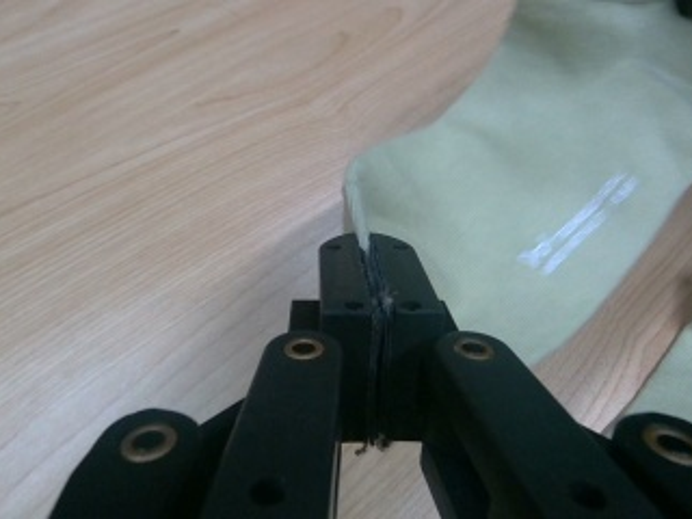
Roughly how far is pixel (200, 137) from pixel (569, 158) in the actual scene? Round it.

Straight-line distance, pixel (200, 137) to pixel (569, 158): 0.16 meters.

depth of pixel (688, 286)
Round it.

The distance between the lens and pixel (688, 286) is 0.20 meters.

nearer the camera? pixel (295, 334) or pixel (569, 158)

Of pixel (569, 158) and pixel (295, 334), the one nearer the lens is pixel (295, 334).

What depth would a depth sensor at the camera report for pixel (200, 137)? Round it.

From the look of it, pixel (200, 137) is 0.22 meters from the camera.

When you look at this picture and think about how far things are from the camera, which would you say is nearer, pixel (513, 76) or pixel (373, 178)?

Of the two, pixel (513, 76) and pixel (373, 178), the one nearest the camera is pixel (373, 178).

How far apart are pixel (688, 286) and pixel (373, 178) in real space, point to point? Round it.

Going straight from pixel (688, 286) to pixel (373, 178) covers 0.15 meters.

